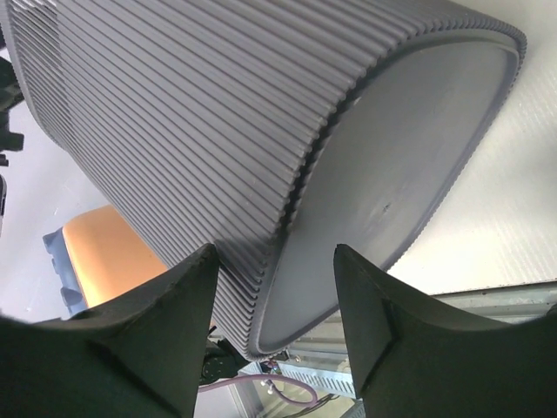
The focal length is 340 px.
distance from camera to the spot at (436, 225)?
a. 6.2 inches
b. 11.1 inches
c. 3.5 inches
b
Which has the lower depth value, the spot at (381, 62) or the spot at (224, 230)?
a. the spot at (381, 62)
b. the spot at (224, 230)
a
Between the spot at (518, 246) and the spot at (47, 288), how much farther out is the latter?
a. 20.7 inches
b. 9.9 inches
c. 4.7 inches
a
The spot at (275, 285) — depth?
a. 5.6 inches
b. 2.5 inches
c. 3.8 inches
a
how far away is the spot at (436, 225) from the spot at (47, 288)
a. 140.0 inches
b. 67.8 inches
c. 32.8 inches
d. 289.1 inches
c
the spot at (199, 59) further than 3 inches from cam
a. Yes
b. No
a
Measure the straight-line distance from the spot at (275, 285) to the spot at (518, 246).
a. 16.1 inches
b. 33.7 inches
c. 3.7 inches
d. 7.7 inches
d
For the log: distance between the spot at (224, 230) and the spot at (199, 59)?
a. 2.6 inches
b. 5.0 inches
a
